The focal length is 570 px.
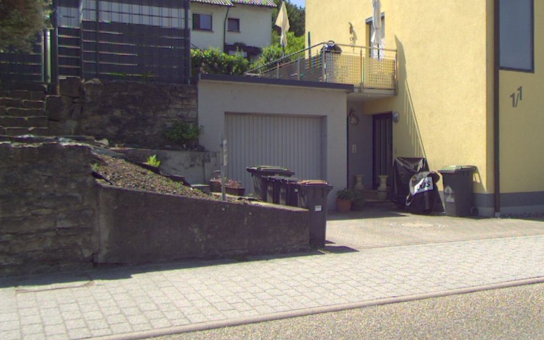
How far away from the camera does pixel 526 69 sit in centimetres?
1237

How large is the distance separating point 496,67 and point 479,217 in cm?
324

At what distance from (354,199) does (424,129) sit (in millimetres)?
2380

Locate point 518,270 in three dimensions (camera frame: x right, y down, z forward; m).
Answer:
(3.03, 1.18, 6.78)

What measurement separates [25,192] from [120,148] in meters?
3.12

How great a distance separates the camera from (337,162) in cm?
1329

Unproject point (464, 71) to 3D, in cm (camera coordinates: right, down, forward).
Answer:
(429, -211, 1235)

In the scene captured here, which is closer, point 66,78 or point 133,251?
point 133,251

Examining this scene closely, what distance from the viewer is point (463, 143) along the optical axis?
1238 cm

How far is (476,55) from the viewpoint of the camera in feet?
39.3

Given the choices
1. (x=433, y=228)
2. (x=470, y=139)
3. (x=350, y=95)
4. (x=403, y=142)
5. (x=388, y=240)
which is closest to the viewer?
(x=388, y=240)

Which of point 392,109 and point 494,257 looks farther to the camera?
point 392,109

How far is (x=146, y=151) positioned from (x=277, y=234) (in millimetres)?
4063

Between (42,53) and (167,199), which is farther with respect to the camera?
(42,53)

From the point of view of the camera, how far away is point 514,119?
12.3 meters

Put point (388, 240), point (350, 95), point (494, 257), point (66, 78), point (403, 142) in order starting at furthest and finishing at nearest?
point (350, 95) → point (403, 142) → point (66, 78) → point (388, 240) → point (494, 257)

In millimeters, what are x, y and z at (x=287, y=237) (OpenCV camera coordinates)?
(231, 874, 7817)

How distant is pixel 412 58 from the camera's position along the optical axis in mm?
14017

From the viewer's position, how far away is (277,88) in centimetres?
1268

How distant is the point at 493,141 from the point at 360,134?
487cm

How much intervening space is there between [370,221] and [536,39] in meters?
5.90

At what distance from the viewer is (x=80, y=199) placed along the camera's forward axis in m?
6.62

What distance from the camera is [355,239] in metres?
8.67
